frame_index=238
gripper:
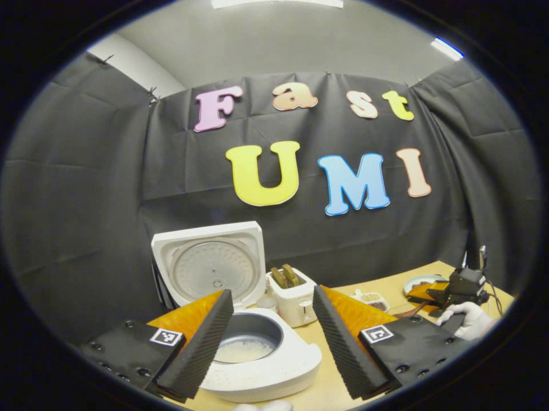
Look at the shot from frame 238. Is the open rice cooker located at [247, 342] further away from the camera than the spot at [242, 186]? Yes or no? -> No.
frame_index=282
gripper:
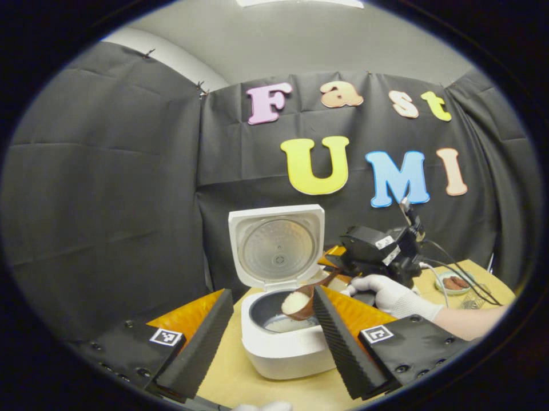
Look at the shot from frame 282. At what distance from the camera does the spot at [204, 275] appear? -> It's 0.942 meters away.
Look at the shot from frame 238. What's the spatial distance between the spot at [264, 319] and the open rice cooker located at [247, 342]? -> My estimate is 0.142 meters.
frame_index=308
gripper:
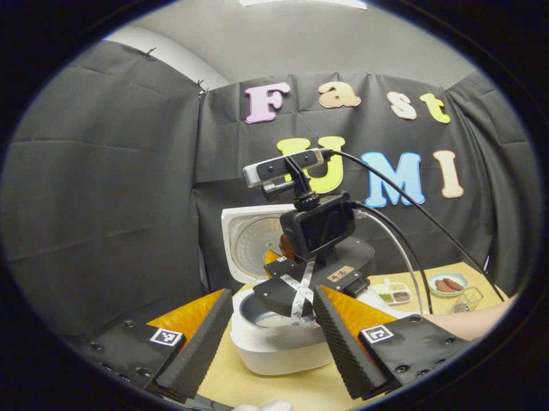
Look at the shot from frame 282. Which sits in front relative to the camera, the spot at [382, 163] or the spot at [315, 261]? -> Should be the spot at [315, 261].
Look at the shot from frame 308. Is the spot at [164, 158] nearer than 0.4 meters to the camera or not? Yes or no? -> No.
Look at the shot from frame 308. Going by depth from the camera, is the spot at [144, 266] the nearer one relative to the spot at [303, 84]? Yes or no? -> Yes.
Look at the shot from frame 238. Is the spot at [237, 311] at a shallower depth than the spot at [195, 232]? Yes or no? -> No.
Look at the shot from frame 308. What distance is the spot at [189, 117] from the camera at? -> It's about 0.963 meters away.
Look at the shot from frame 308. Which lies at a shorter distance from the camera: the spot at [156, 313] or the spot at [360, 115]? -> The spot at [156, 313], it seems.
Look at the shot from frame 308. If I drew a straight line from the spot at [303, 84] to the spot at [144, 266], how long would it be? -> Straight line: 1.466 meters.
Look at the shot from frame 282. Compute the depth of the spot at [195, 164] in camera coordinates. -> Maybe 1.008 meters.
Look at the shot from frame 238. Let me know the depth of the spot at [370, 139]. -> It's about 0.862 meters away.
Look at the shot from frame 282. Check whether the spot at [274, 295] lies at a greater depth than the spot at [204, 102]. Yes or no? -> No.
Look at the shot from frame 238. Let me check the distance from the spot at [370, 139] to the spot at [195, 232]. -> approx 0.997 meters
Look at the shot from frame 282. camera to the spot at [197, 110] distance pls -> It's roughly 1.021 meters from the lens.
